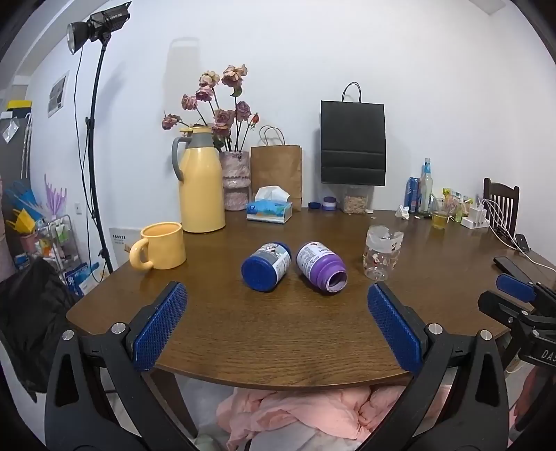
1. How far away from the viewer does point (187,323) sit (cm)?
26 cm
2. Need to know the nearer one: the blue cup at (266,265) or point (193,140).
the blue cup at (266,265)
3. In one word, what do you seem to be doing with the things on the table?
Unclear
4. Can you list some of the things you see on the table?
mug, pitcher, vase of flowers, bags, tissues, cups
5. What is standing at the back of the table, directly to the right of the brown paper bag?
a black bag
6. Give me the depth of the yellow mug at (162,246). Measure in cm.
38 cm
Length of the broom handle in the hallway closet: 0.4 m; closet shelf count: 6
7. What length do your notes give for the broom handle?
0.4 m
